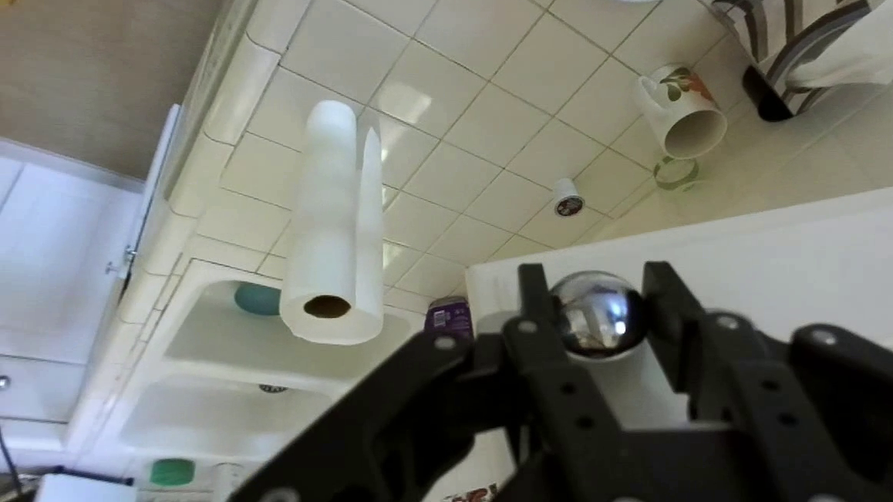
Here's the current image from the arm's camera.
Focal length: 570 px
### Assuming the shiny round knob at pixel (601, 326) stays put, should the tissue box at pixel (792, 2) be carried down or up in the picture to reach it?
down

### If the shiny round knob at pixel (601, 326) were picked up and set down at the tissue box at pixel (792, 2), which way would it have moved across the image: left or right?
right

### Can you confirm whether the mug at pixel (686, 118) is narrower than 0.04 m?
no

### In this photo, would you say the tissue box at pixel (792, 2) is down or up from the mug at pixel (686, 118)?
up

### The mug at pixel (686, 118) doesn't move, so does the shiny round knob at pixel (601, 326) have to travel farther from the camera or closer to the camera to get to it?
farther

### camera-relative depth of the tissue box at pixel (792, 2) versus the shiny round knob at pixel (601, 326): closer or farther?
farther

